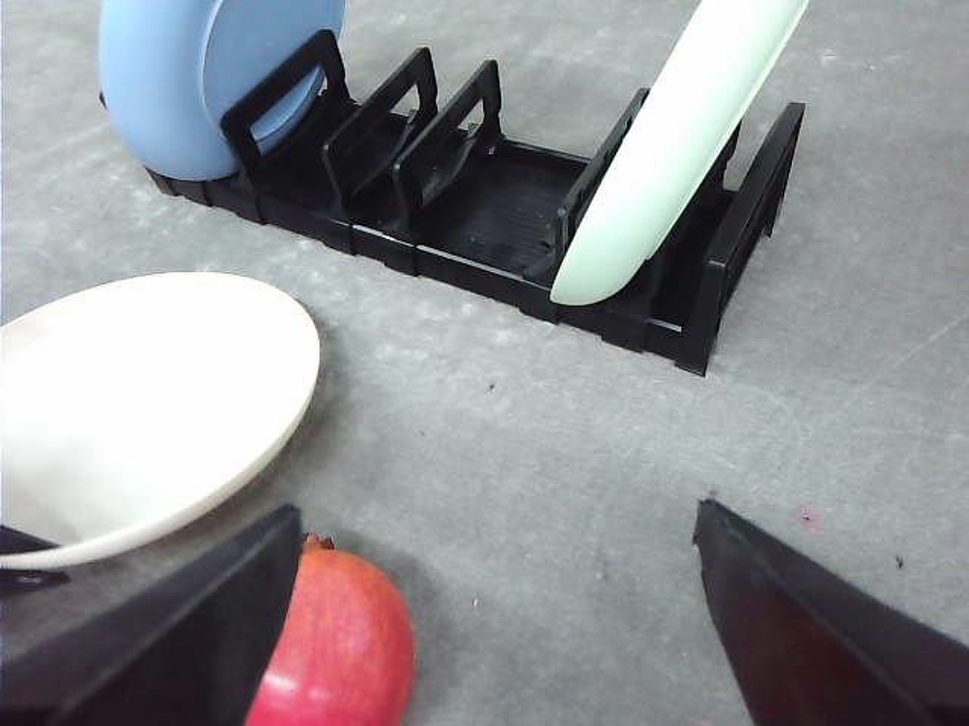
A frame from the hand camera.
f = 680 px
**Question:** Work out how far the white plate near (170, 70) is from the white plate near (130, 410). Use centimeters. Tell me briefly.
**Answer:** Straight line: 18.4 centimeters.

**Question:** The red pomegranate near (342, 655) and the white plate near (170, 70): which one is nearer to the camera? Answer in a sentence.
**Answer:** That would be the red pomegranate.

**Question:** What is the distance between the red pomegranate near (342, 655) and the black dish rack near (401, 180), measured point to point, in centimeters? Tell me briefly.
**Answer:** Just about 23.5 centimeters.

